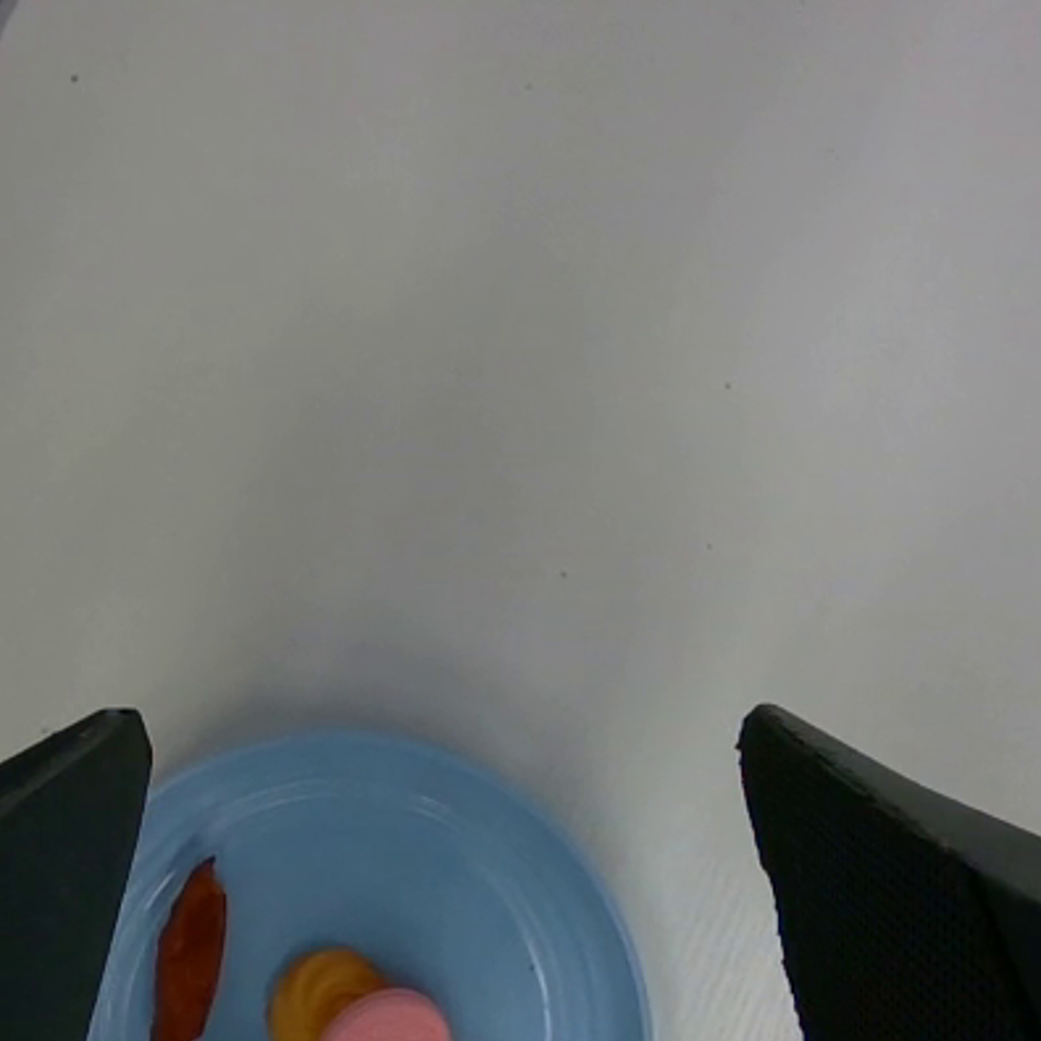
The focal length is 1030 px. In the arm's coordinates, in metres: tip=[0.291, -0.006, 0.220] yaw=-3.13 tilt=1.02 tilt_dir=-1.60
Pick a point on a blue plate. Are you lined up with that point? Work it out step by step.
Blue plate: at (382, 847)
Where the gripper would land, going straight down: (410, 748)
Offset right in the image ≈ -0.009 m
Offset up in the image ≈ -0.033 m
Image right, in the arm's axes = (cos(yaw), sin(yaw)) = (cos(-3.13), sin(-3.13)) = (-1.000, -0.012)
Image up, in the arm's axes = (-sin(yaw), cos(yaw)) = (0.012, -1.000)
Move = offset right * image right + offset up * image up = -0.009 * (-1.000, -0.012) + (-0.033) * (0.012, -1.000) = (0.009, 0.033) m
New position = tip + move = (0.291, -0.006) + (0.009, 0.033) = (0.300, 0.027) m
Distance to move = sqrt(0.009^2 + 0.033^2) = 0.034 m
Lined up (within 0.02 m)? 0.034 >= 0.02, so no
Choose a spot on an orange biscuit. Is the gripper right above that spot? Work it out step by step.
Orange biscuit: at (324, 981)
Where the gripper would land, going straight down: (410, 748)
Offset right in the image ≈ -0.028 m
Offset up in the image ≈ -0.075 m
Image right, in the arm's axes = (cos(yaw), sin(yaw)) = (cos(-3.13), sin(-3.13)) = (-1.000, -0.012)
Image up, in the arm's axes = (-sin(yaw), cos(yaw)) = (0.012, -1.000)
Move = offset right * image right + offset up * image up = -0.028 * (-1.000, -0.012) + (-0.075) * (0.012, -1.000) = (0.027, 0.075) m
New position = tip + move = (0.291, -0.006) + (0.027, 0.075) = (0.318, 0.069) m
Distance to move = sqrt(0.027^2 + 0.075^2) = 0.080 m
Lined up (within 0.02 m)? 0.080 >= 0.02, so no
